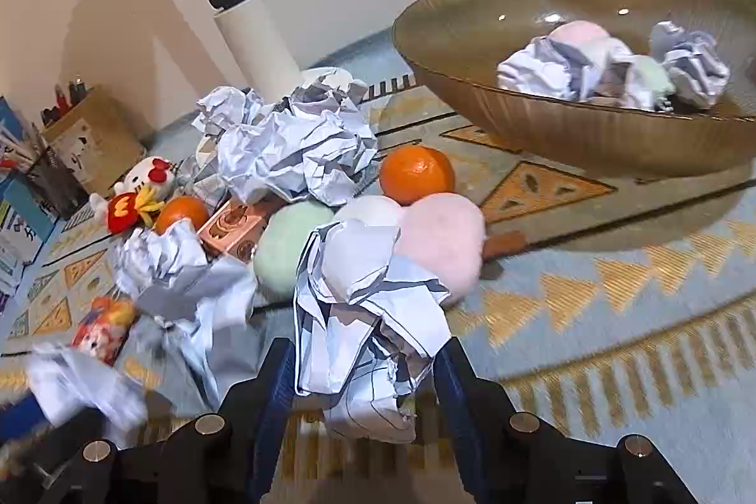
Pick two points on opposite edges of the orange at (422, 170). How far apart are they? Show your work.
Physical span ≈ 3.7 cm
Edge pixels: (379, 183), (450, 162)
Span in the image = √((450 − 379)² + (183 − 162)²) = 74 px
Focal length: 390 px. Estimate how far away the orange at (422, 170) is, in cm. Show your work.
Distance = focal length × physical span / span in the image = 390 × 3.7 / 74 = 19.5 cm
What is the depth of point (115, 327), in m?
0.21
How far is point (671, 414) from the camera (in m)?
0.10
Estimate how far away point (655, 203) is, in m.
0.16
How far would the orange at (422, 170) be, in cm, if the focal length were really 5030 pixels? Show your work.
Distance = focal length × physical span / span in the image = 5030 × 3.7 / 74 = 251.5 cm
